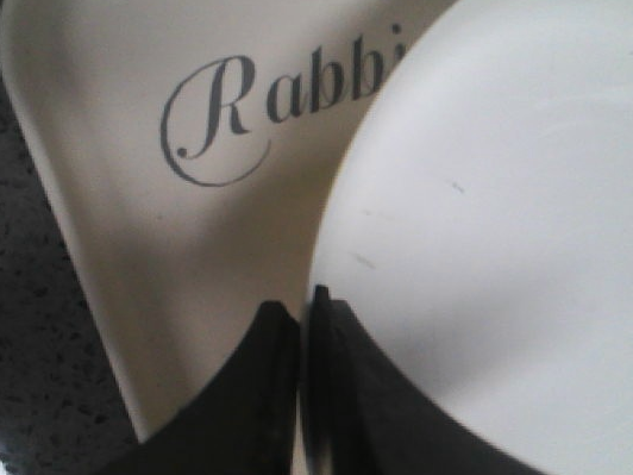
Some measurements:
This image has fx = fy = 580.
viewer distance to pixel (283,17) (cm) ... 15.7
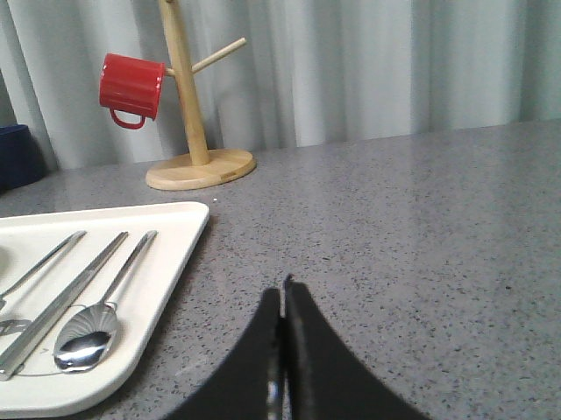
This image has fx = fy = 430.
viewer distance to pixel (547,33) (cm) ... 60.7
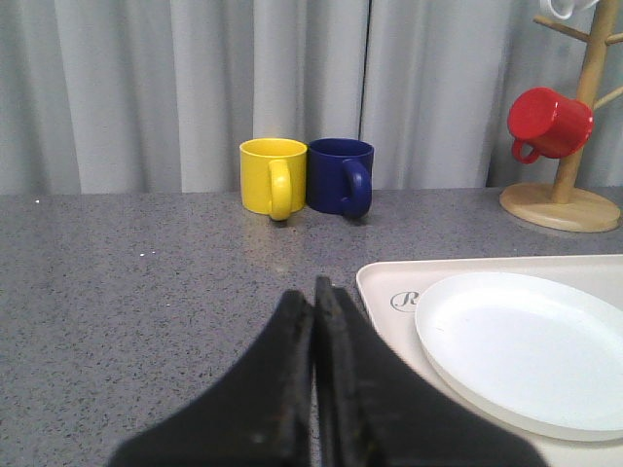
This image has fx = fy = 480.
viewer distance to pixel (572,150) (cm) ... 57.3
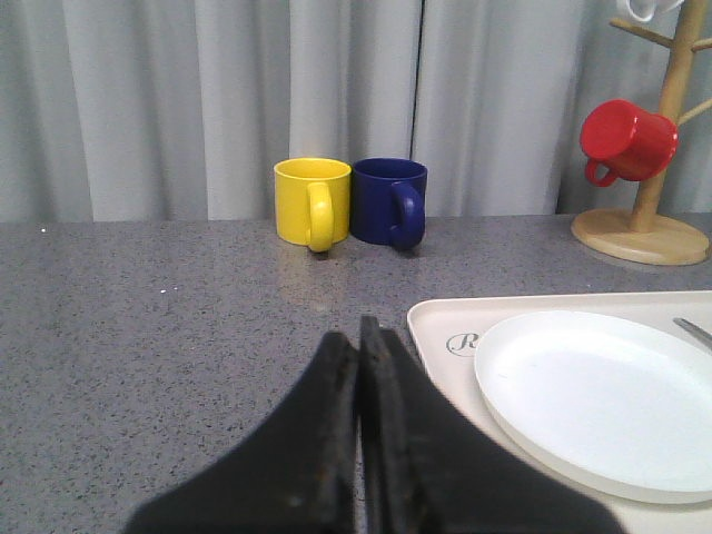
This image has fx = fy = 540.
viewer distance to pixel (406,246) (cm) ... 59.8
